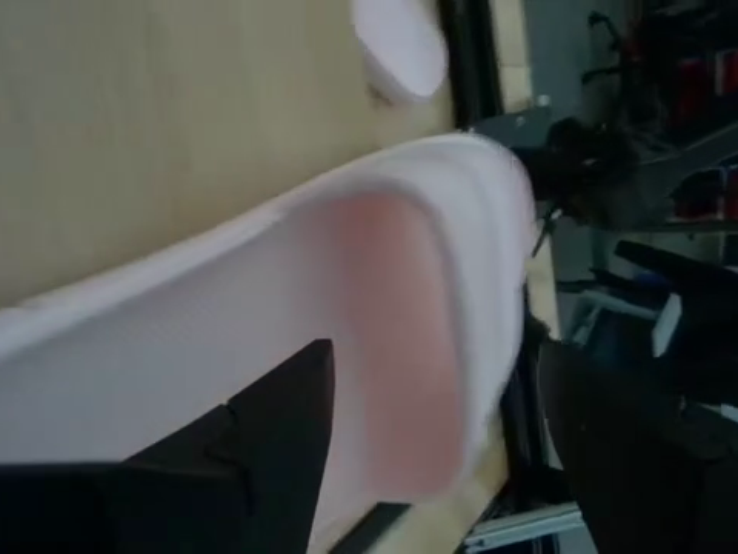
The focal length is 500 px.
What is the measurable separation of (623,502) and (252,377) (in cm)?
10.6

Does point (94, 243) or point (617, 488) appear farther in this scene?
point (94, 243)

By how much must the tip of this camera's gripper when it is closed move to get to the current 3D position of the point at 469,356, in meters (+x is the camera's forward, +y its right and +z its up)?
(0.033, 0.014, -0.003)

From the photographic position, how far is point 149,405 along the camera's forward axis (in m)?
0.13

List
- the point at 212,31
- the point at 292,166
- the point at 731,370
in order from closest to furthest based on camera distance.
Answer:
the point at 212,31, the point at 292,166, the point at 731,370

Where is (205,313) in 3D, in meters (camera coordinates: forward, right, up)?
(0.138, -0.044, -0.010)

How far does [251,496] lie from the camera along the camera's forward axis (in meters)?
0.06

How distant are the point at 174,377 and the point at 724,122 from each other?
45.6 centimetres

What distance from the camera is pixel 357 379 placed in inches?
6.77

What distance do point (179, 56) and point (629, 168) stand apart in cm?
39.0

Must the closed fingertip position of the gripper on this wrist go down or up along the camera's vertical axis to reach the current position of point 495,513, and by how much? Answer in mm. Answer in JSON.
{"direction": "down", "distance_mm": 252}

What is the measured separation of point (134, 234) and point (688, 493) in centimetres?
12.2

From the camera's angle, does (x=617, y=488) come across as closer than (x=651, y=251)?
Yes

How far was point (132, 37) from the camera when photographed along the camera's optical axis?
122 millimetres

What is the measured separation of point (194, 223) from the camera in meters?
0.14

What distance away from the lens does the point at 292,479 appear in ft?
0.25

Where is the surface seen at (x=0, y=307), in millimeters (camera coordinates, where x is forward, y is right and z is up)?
(104, -75, -6)

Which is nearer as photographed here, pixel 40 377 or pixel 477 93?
pixel 40 377

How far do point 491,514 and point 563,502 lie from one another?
3.27 inches

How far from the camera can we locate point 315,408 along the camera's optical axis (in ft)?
0.29

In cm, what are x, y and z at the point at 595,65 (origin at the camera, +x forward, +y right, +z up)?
(308.9, 144.1, 134.2)

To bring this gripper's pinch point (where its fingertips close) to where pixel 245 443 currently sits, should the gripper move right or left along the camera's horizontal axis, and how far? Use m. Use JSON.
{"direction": "left", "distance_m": 0.031}

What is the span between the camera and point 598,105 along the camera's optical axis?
3147 millimetres

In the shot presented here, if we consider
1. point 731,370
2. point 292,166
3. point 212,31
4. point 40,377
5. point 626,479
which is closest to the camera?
point 626,479

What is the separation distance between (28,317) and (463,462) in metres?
0.12

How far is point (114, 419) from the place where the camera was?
0.12 m

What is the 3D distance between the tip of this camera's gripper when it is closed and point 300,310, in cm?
6.5
